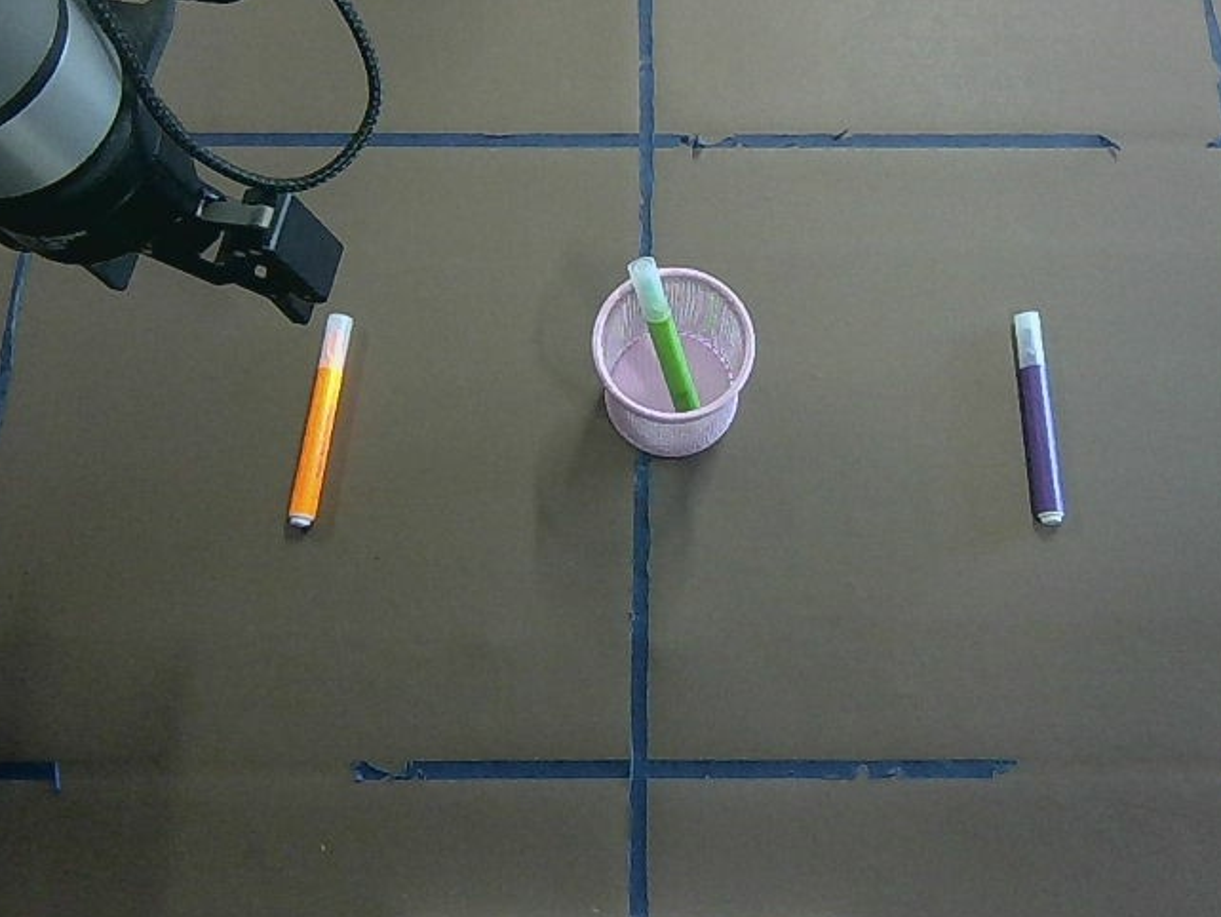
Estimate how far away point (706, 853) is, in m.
0.738
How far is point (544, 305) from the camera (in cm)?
85.6
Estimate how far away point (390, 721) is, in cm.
76.4
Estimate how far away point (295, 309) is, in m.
0.600
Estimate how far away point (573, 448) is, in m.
0.821
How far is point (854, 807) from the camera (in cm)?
75.3
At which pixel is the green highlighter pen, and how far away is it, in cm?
(645, 278), 75.4 cm
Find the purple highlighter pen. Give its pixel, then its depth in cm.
(1041, 430), 81.7 cm
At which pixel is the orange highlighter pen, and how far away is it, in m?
(335, 341), 0.841 m
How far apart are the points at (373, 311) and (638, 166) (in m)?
0.198
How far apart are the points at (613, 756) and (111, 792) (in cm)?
28.3
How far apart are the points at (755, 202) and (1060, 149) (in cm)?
21.0
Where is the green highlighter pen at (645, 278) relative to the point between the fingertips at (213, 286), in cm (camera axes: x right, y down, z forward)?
20.0, -0.6, 12.8
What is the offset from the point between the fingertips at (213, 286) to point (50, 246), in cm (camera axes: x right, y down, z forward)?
-1.3, -1.3, -13.7
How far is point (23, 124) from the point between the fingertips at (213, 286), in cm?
21.0
